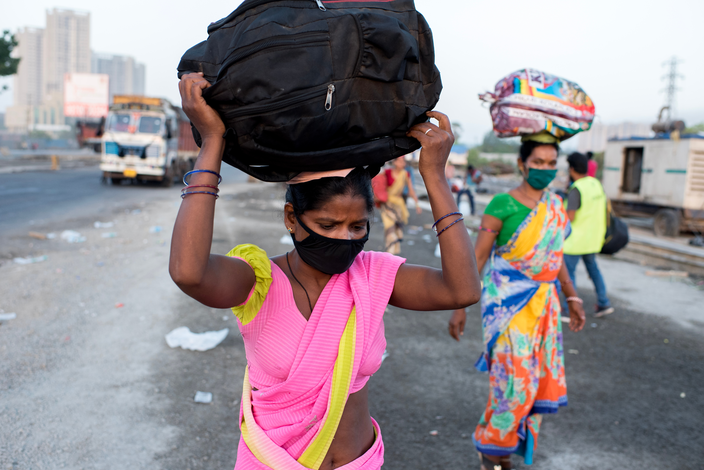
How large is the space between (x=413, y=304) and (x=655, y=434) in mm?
2727

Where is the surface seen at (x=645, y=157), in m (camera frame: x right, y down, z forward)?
(7.83, -2.06, 13.72)

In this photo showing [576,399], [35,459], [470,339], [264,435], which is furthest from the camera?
[470,339]

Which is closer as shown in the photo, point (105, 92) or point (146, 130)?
point (146, 130)

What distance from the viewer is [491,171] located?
40.1 m

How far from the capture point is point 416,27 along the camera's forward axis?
1.38 meters

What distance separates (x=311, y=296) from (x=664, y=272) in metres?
8.49

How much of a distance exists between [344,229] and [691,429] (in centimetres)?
334

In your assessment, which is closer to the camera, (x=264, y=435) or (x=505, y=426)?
(x=264, y=435)

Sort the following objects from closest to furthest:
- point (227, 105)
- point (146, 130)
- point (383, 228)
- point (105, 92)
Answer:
point (227, 105), point (383, 228), point (146, 130), point (105, 92)

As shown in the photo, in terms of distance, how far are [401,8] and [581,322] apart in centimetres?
260

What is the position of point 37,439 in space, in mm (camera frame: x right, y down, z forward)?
(-1785, 1160, 2922)

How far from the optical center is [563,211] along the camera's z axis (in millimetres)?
3100

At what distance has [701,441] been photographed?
3365 millimetres

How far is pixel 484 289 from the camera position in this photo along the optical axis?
3.18 metres

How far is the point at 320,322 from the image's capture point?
1534 mm

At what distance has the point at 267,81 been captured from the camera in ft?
4.05

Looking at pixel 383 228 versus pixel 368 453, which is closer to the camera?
pixel 368 453

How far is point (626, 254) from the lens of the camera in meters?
10.1

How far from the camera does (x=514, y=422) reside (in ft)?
9.32

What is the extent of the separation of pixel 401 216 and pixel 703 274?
4994 millimetres

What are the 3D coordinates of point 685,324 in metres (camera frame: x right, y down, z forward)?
(3.78, 1.01, 5.83)

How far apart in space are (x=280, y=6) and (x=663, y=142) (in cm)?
1446
